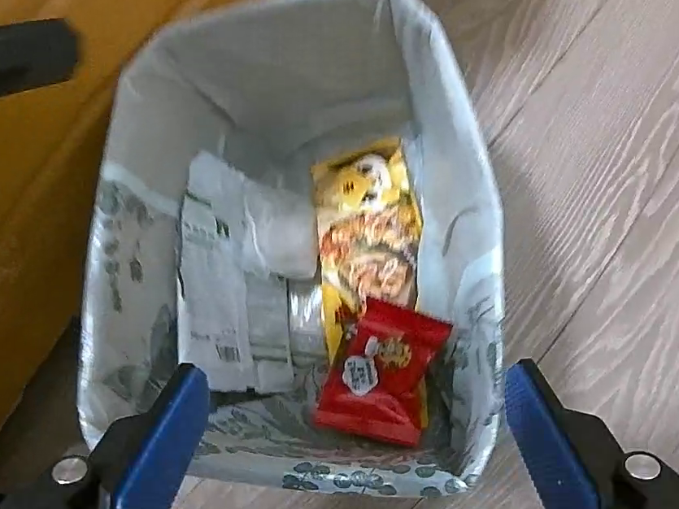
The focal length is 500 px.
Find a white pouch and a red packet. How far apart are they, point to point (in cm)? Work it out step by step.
White pouch: at (220, 285), depth ≈ 36.4 cm
Red packet: at (381, 369), depth ≈ 34.0 cm
Difference across the image ≈ 13.2 cm
Depth difference = 36.4 - 34.0 = 2.4 cm
Straight-line distance = sqrt(difference across the image^2 + depth difference^2) = sqrt(13.2^2 + 2.4^2) = 13.4 cm
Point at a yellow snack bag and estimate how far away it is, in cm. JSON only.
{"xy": [370, 219], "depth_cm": 41.0}
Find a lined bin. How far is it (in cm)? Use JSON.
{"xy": [443, 89], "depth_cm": 26.2}
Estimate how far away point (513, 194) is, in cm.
43.9
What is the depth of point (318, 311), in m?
0.415
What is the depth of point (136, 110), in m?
0.308
